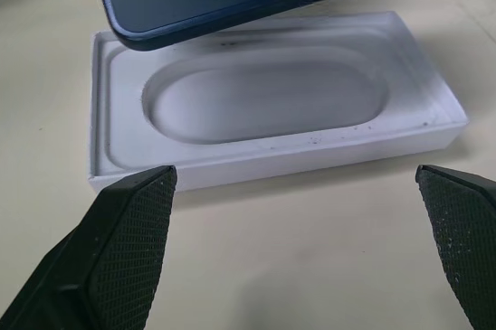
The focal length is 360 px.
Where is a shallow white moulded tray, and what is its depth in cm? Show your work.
Location: (263, 99)
Opposite edges: (91, 115), (447, 86)
Size in pixels = sqrt((447 - 91)**2 + (115 - 86)**2) = 357 px
Actual size ~ 18.5 cm
Distance = focal length * actual size / size in pixels = 360 * 18.5 / 357 = 18.7 cm
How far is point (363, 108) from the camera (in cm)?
20.0
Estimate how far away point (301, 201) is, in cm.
16.3
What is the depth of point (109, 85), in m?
0.194
